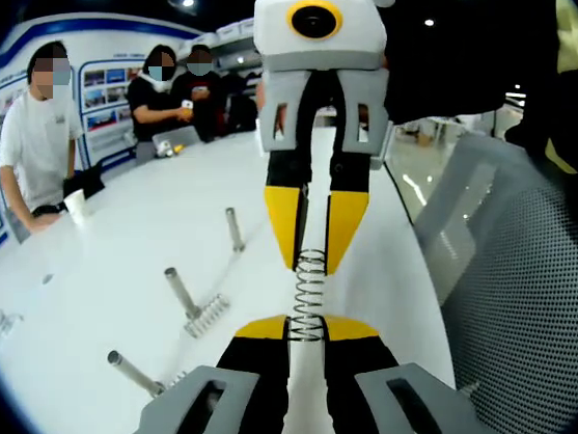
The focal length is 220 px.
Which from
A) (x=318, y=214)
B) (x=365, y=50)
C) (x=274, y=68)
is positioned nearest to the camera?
(x=365, y=50)

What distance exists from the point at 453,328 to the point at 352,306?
11.8 cm

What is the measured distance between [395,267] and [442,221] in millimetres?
98

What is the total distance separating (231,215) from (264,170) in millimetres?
370

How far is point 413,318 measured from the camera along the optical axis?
0.164 meters

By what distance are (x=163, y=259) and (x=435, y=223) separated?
0.382m

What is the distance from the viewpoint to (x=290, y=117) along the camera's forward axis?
0.124m

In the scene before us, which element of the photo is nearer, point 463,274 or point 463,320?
point 463,320

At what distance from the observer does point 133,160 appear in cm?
194.1

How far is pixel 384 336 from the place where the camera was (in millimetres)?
154

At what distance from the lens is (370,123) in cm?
11.1

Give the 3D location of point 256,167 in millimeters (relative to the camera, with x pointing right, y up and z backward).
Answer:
(-96, 146, -638)

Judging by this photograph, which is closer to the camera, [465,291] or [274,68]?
[274,68]

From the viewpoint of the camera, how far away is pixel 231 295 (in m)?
0.215

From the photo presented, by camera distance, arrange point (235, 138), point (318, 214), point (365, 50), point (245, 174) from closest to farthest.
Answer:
point (365, 50) < point (318, 214) < point (245, 174) < point (235, 138)

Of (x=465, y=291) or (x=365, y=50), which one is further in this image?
(x=465, y=291)

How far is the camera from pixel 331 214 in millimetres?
113

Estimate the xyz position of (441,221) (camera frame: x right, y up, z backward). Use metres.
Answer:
(0.204, -0.007, -0.245)

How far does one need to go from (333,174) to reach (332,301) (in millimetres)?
135

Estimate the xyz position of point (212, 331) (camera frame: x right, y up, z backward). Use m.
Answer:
(-0.071, -0.104, -0.173)

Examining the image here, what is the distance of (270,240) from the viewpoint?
300 mm

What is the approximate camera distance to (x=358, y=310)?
0.184m

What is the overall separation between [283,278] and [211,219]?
0.197 m
